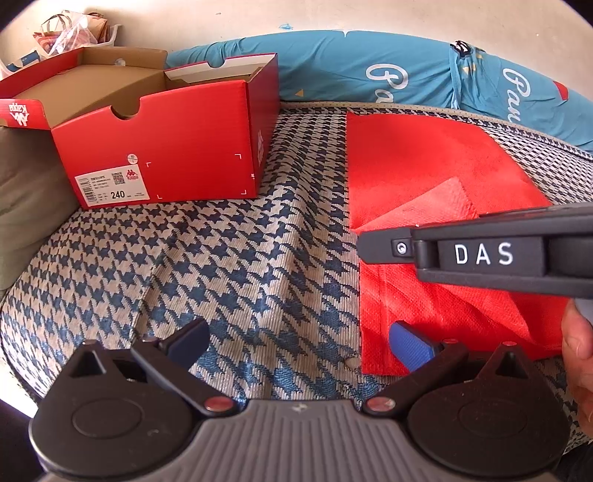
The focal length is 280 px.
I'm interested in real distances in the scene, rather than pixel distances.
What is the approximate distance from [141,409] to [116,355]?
38mm

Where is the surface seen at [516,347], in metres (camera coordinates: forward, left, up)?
(0.075, -0.081, -0.033)

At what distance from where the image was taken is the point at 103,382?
57 millimetres

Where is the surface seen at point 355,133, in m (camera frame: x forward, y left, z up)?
(0.342, -0.077, 0.167)

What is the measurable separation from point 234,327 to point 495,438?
0.493 feet

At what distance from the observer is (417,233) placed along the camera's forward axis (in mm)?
94

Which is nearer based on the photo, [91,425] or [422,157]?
[91,425]

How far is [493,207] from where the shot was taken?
0.211 meters

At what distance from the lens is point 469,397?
5.4 cm

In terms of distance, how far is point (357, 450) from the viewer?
0.044 meters

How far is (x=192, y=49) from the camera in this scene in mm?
452

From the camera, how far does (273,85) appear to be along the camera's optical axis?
366 millimetres

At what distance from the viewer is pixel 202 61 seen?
409mm

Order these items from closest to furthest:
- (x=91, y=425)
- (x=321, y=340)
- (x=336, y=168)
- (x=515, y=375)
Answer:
(x=91, y=425) → (x=515, y=375) → (x=321, y=340) → (x=336, y=168)

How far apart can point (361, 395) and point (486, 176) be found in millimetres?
268

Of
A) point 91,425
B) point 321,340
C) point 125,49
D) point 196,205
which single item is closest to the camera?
point 91,425

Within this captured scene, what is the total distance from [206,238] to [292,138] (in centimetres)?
22.4

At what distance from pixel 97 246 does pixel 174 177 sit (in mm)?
105

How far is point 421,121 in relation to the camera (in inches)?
13.71

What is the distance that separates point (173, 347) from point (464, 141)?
15.62 inches

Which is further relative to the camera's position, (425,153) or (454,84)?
(454,84)

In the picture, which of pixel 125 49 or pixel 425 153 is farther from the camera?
pixel 125 49

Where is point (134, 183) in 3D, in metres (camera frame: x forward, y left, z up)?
(0.252, 0.176, 0.079)
